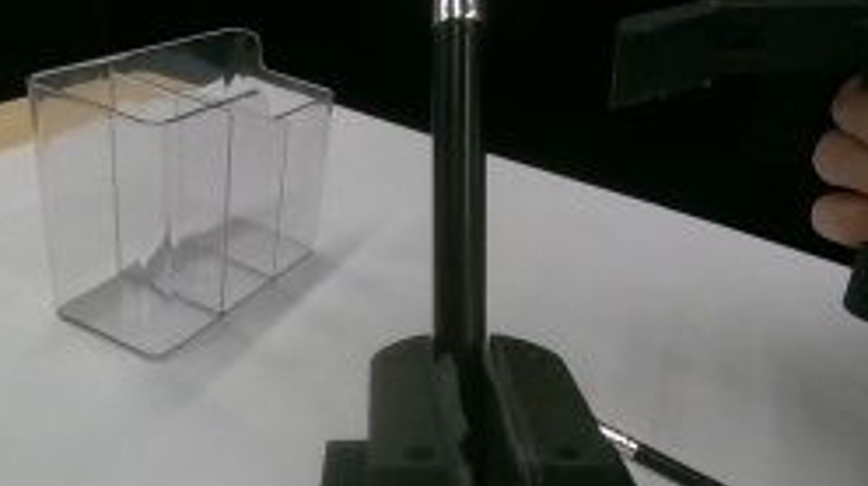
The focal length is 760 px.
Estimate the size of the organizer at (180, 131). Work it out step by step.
True span: about 12.2 cm
Opposite edges: (173, 43), (208, 324)
Span in the image = sqrt((208 - 173)^2 + (324 - 43)^2) = 283 px
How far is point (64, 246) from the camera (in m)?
0.30
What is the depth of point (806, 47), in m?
0.22
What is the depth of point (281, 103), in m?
0.36
